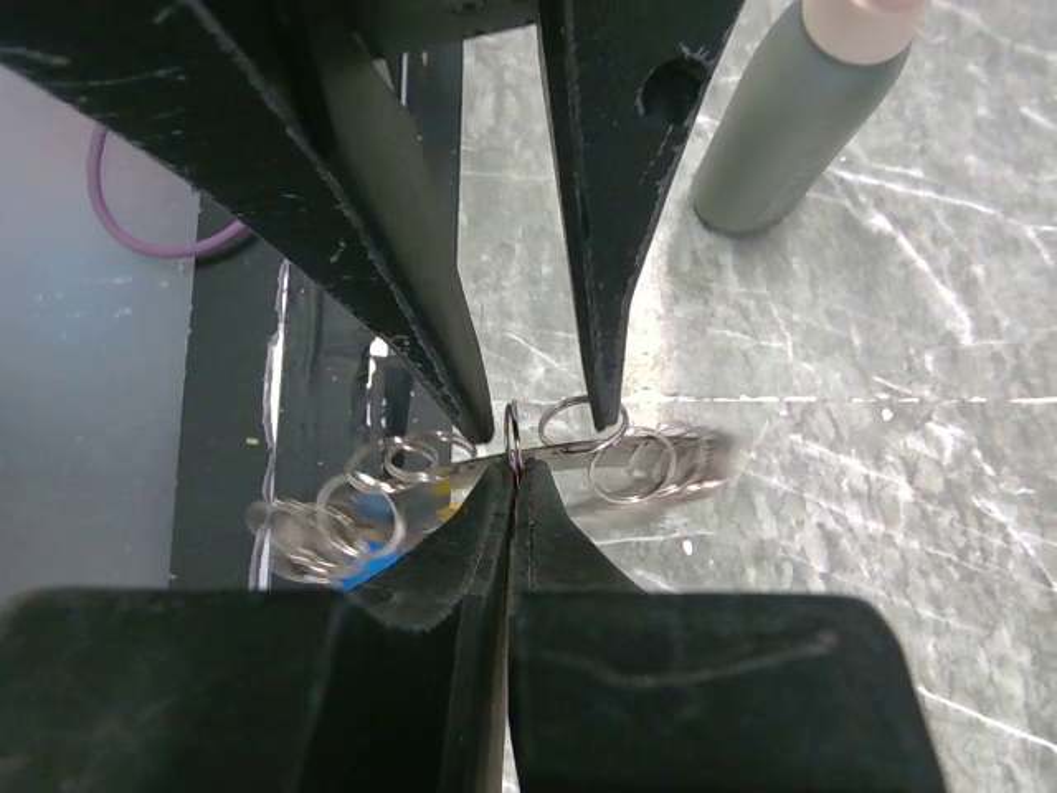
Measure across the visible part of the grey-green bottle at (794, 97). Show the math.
Physical span ≈ 5.8 cm
Endpoints: (748, 65), (850, 136)
Span in the image = √((850 - 748)² + (136 - 65)²) = 124 px
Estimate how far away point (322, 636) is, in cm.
3.3
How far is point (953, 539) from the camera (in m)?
0.366
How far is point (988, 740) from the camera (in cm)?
34.6
